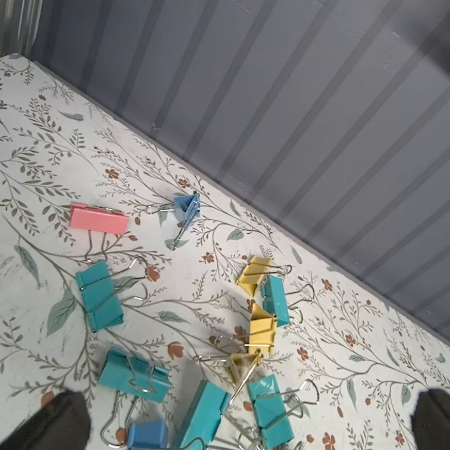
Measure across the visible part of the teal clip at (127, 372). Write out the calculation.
Actual span ~ 5.1 cm
Edge pixels: (105, 364), (169, 388)
Apparent span = sqrt((169 - 105)**2 + (388 - 364)**2) = 68 px
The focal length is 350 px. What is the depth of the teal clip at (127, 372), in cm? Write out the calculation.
Distance from the camera = focal length * actual span / apparent span = 350 * 5.1 / 68 = 26.2 cm
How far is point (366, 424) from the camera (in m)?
0.371
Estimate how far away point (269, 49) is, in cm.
42.4
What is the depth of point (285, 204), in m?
0.534
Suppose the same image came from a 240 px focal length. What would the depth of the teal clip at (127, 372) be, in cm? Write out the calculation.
Distance from the camera = focal length * actual span / apparent span = 240 * 5.1 / 68 = 18.0 cm
